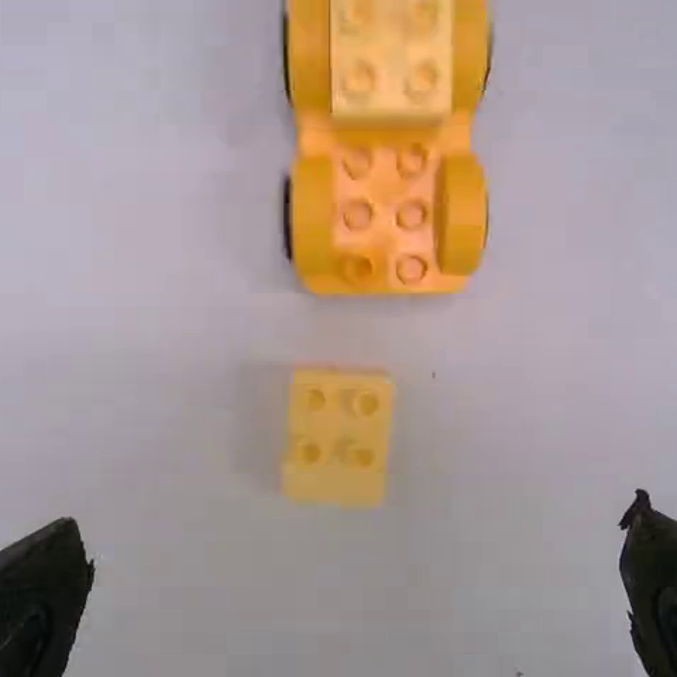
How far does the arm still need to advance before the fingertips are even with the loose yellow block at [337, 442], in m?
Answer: 0.077 m
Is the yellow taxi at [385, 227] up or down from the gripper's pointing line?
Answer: Up
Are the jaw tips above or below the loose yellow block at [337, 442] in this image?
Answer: Below
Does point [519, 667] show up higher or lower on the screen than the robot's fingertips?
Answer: Lower
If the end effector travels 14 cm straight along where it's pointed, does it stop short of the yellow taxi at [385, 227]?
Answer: No
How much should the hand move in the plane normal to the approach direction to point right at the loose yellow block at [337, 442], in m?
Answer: 0.005 m left, then 0.035 m down
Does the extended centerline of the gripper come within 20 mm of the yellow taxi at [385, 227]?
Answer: No
